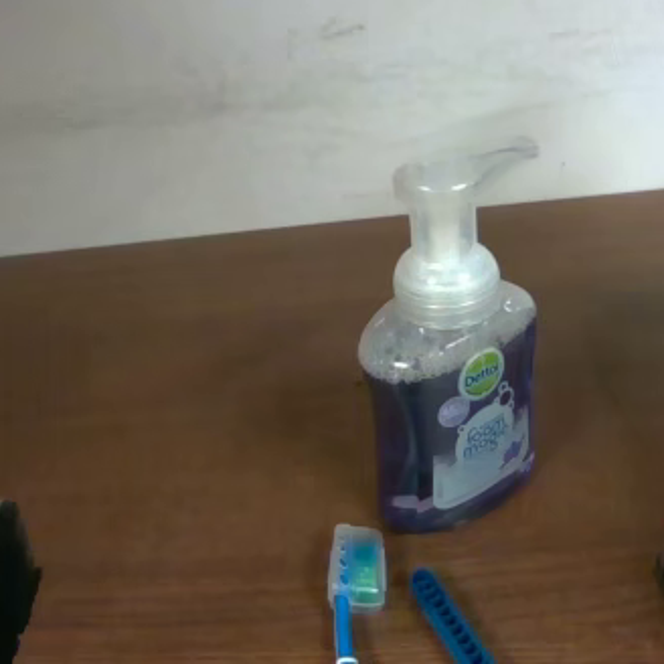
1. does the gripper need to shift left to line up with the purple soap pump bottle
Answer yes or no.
No
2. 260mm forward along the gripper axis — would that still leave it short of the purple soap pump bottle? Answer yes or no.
No
